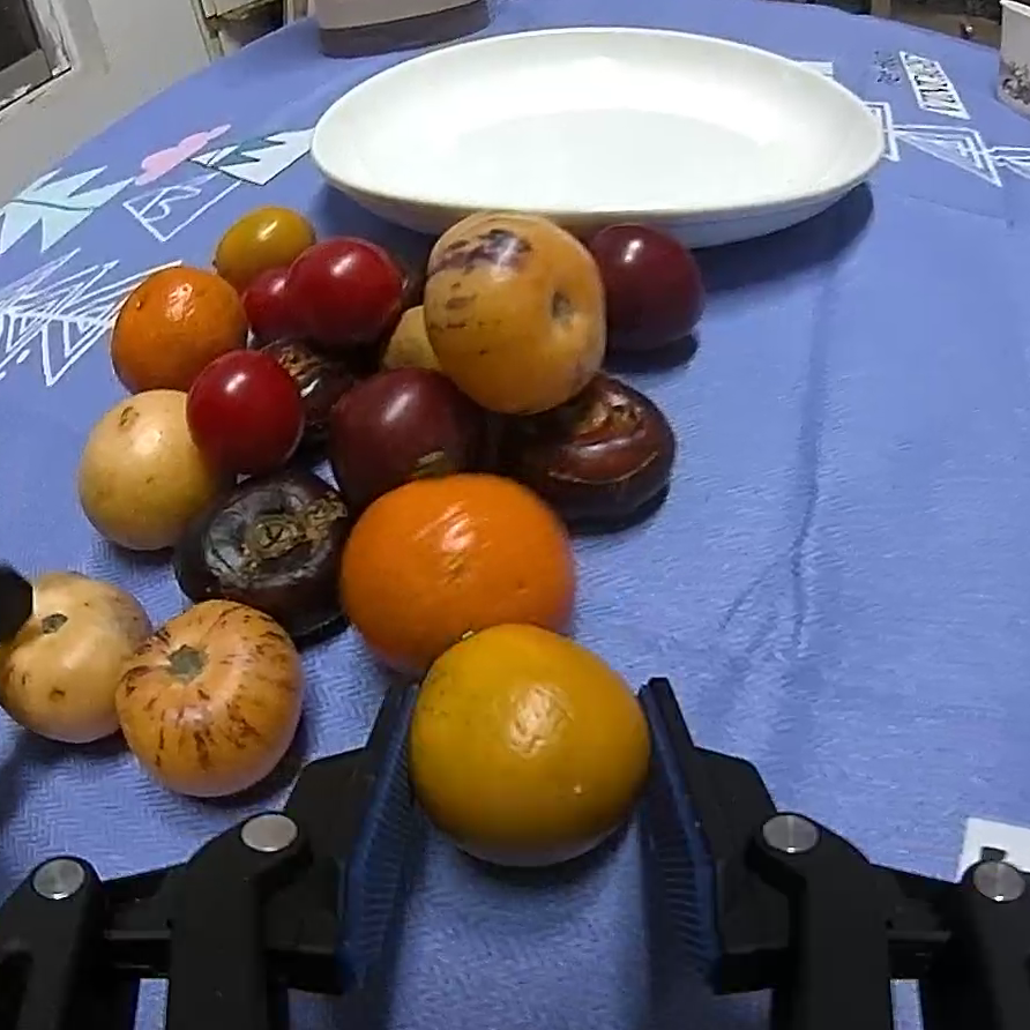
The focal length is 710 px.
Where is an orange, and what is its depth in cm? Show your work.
Location: (456, 553)
Opposite edges: (342, 600), (563, 530)
Apparent size = sqrt((563 - 342)^2 + (600 - 530)^2) = 232 px
True size: about 4.4 cm
Depth = focal length * true size / apparent size = 710 * 4.4 / 232 = 13.5 cm
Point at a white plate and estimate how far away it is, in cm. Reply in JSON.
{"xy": [719, 142], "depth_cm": 30.0}
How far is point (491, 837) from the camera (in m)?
0.099
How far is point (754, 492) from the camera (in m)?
0.174
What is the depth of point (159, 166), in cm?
38.9
